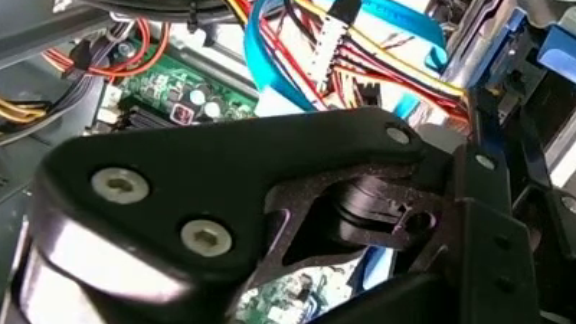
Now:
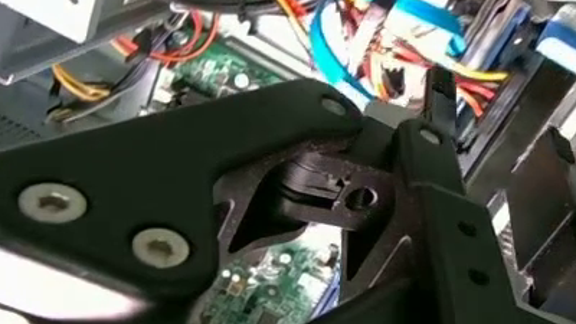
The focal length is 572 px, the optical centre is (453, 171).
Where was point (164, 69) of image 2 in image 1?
[110, 86]
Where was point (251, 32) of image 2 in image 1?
[207, 43]
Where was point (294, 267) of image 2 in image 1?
[262, 300]
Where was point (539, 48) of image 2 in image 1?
[541, 59]
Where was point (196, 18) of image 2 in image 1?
[143, 27]
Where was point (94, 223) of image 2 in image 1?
on the gripper
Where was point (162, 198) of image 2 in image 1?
on the gripper
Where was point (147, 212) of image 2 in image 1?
on the gripper
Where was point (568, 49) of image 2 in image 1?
out of view
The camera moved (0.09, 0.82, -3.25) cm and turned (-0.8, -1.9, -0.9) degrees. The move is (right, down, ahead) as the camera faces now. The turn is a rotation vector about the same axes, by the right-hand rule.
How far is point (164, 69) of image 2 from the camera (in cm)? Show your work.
Match in image 1: (110, 86)
Lens distortion: small
Without the rotation = (110, 86) rotated by (0.8, 1.9, 0.9) degrees = (136, 74)
Shift in x = 136 - 164 = -28 px
Pixels from centre = 136 - 453 = -317 px
Depth = (focal length × move right - pixels from centre × move ahead) / shift = (572 × 0.09 - (-317) × (-3.25)) / (-28) = (51.48 - 1030.25) / (-28) = -978.77 / (-28) = 35.0 cm
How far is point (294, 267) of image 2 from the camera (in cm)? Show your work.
Match in image 1: (262, 300)
Lens distortion: small
Without the rotation = (262, 300) rotated by (0.8, 1.9, 0.9) degrees = (281, 288)
Shift in y = 288 - 267 = 21 px
Pixels from centre = 288 - 171 = 117 px
Depth = (focal length × move down - pixels from centre × move ahead) / shift = (572 × 0.82 - 117 × (-3.25)) / 21 = (469.04 - (-380.25)) / 21 = 849.29 / 21 = 40.4 cm
